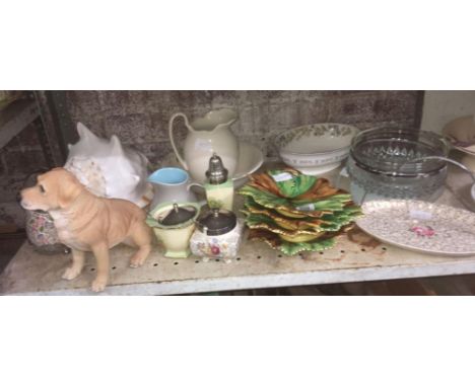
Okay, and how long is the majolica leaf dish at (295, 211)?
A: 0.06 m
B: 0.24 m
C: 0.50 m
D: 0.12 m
B
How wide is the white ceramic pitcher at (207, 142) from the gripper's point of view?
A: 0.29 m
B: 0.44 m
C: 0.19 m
C
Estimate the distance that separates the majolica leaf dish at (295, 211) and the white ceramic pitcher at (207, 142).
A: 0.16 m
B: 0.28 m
B
